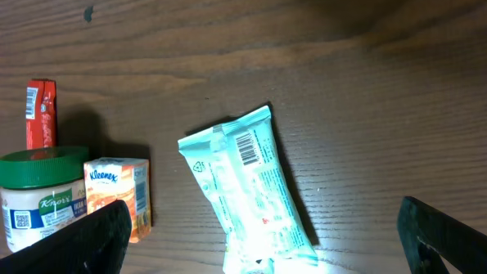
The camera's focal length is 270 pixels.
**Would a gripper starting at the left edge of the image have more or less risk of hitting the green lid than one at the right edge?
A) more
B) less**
A)

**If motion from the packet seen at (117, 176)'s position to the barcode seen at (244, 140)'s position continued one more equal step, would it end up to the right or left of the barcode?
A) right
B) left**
A)

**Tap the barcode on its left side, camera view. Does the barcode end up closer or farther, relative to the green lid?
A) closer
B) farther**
B)

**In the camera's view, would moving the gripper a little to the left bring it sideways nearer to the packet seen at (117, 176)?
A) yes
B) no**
A)

